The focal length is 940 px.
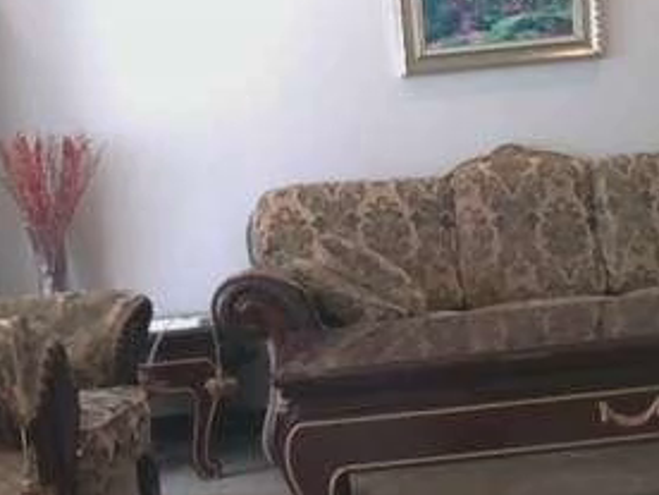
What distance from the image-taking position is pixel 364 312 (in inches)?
117.85

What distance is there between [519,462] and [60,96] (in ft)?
7.493

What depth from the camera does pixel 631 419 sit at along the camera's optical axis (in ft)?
5.788

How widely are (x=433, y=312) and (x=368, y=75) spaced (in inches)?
40.33

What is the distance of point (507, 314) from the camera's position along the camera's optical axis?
8.124 ft

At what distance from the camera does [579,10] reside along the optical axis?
12.529 feet

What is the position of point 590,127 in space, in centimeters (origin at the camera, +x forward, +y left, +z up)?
(383.8, -104.3, 46.9)

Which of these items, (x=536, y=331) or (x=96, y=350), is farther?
(x=96, y=350)

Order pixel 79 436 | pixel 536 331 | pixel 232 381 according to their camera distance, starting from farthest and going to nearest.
1. pixel 232 381
2. pixel 536 331
3. pixel 79 436

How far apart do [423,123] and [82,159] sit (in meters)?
1.351

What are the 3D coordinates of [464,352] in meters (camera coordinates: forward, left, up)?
(1.755, -0.252, -0.198)

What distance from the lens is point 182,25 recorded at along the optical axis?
380.7 centimetres

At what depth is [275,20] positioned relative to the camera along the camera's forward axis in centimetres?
381.3

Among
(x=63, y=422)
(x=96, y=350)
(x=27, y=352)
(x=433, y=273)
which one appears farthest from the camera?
(x=433, y=273)

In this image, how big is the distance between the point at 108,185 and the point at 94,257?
0.956ft

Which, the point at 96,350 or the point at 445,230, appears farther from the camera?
the point at 445,230

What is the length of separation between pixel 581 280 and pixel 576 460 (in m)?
0.887

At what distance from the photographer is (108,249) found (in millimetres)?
3801

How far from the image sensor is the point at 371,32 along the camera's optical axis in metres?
3.820

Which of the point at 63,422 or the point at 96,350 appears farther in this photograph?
the point at 96,350

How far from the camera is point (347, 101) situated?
3.821m

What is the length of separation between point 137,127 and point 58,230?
0.519m

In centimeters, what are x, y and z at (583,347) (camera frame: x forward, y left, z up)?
(173.0, -46.9, -18.6)
